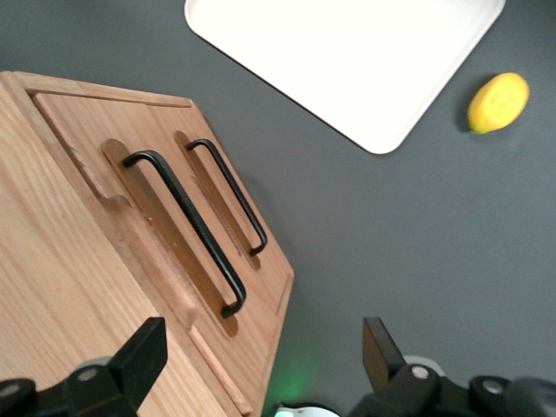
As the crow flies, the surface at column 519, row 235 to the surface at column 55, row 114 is 61.0cm.
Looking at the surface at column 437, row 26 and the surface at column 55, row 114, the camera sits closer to the surface at column 55, row 114.
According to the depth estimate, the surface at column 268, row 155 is 54.3cm from the camera.
